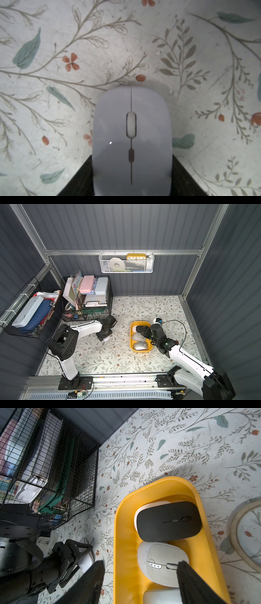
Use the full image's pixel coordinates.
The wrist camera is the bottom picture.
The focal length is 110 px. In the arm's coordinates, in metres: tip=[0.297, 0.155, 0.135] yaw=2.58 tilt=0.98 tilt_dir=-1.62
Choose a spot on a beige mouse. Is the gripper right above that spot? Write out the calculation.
Beige mouse: at (162, 564)
Going straight down, the gripper lands at: (185, 556)
Gap right in the image ~ -0.025 m
Gap up in the image ~ -0.009 m
Image right, in the arm's axes = (cos(yaw), sin(yaw)) = (cos(2.58), sin(2.58)) = (-0.846, 0.533)
Image up, in the arm's axes = (-sin(yaw), cos(yaw)) = (-0.533, -0.846)
Move = gap right * image right + gap up * image up = -0.025 * (-0.846, 0.533) + (-0.009) * (-0.533, -0.846) = (0.026, -0.006) m
Target = tip + move = (0.297, 0.155) + (0.026, -0.006) = (0.323, 0.149) m
Length of the move = sqrt(0.026**2 + (-0.006)**2) = 0.027 m
Lined up (within 0.02 m)? 0.027 >= 0.02, so no
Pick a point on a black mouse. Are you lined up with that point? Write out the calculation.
Black mouse: at (167, 521)
Going straight down, the gripper lands at: (185, 556)
Gap right in the image ~ -0.009 m
Gap up in the image ~ 0.052 m
Image right, in the arm's axes = (cos(yaw), sin(yaw)) = (cos(2.58), sin(2.58)) = (-0.846, 0.533)
Image up, in the arm's axes = (-sin(yaw), cos(yaw)) = (-0.533, -0.846)
Move = gap right * image right + gap up * image up = -0.009 * (-0.846, 0.533) + 0.052 * (-0.533, -0.846) = (-0.020, -0.049) m
Target = tip + move = (0.297, 0.155) + (-0.020, -0.049) = (0.277, 0.106) m
Length of the move = sqrt((-0.020)**2 + (-0.049)**2) = 0.053 m
Lined up (within 0.02 m)? 0.053 >= 0.02, so no
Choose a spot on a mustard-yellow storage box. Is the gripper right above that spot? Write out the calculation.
Mustard-yellow storage box: at (125, 543)
Going straight down, the gripper lands at: (185, 556)
Gap right in the image ~ -0.107 m
Gap up in the image ~ 0.020 m
Image right, in the arm's axes = (cos(yaw), sin(yaw)) = (cos(2.58), sin(2.58)) = (-0.846, 0.533)
Image up, in the arm's axes = (-sin(yaw), cos(yaw)) = (-0.533, -0.846)
Move = gap right * image right + gap up * image up = -0.107 * (-0.846, 0.533) + 0.020 * (-0.533, -0.846) = (0.080, -0.074) m
Target = tip + move = (0.297, 0.155) + (0.080, -0.074) = (0.377, 0.081) m
Length of the move = sqrt(0.080**2 + (-0.074)**2) = 0.109 m
Lined up (within 0.02 m)? 0.109 >= 0.02, so no
